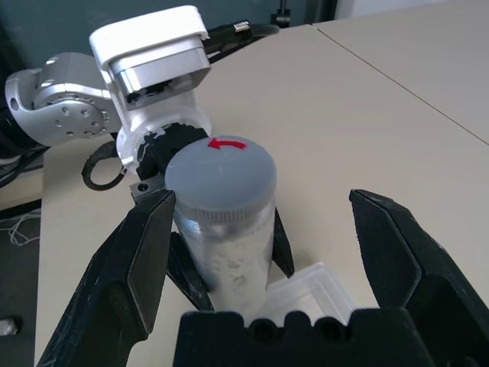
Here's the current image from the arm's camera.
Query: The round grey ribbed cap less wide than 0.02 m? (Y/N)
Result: N.
